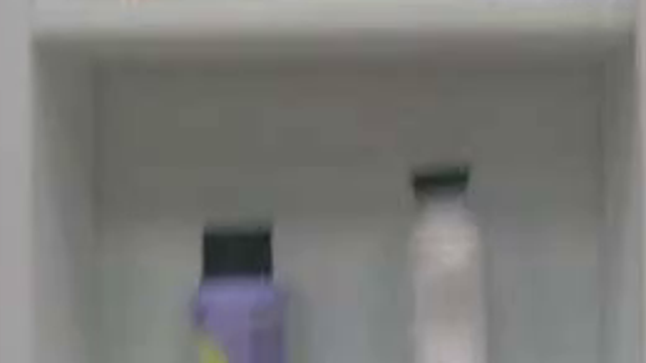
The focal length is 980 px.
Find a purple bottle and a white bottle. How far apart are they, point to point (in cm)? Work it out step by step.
Purple bottle: pixel (239, 349), depth ~ 45.3 cm
White bottle: pixel (450, 324), depth ~ 45.9 cm
Offset across the image ~ 9.8 cm
Depth offset = 45.9 - 45.3 = 0.6 cm
Distance = sqrt(offset across the image**2 + depth offset**2) = sqrt(9.8**2 + 0.6**2) = 9.8 cm
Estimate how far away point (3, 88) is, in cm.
42.5
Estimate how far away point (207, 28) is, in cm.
44.2
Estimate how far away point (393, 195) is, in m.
0.520
